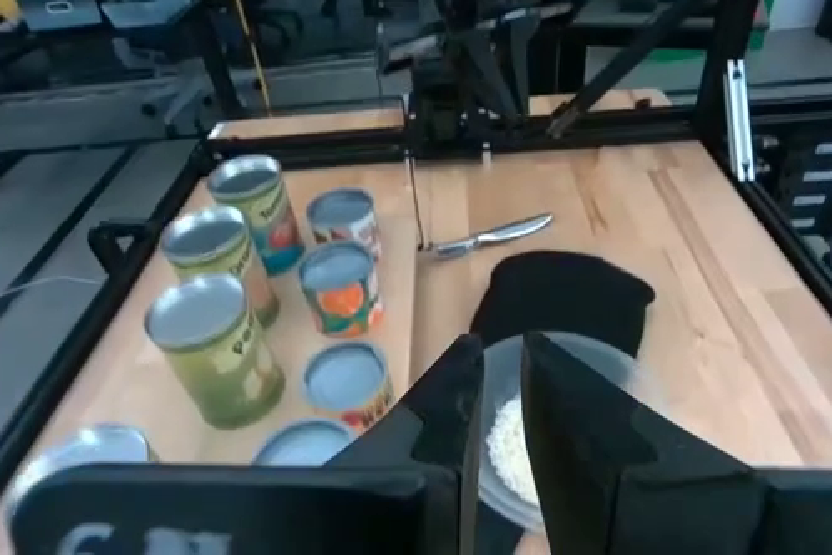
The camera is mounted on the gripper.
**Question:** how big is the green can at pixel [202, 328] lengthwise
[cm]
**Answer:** It comes to about 11.5 cm.

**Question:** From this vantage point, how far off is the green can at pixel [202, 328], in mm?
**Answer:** Somewhere near 353 mm.

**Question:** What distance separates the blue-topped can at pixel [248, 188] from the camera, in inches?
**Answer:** Looks like 19.4 in.

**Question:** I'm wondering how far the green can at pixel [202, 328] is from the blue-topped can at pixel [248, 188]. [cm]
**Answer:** Roughly 18.0 cm.

